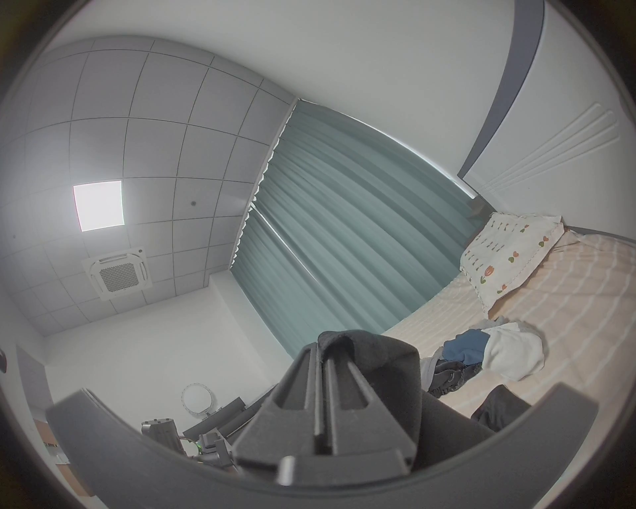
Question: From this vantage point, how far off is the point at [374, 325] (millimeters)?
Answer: 1759 mm

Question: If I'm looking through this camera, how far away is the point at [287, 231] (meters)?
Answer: 2.242 m

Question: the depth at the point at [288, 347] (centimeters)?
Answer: 276.0 cm

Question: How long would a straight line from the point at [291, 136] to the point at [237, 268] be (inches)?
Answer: 100.7 in

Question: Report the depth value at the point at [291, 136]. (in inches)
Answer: 75.0 in

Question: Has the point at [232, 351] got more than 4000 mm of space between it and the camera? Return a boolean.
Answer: False

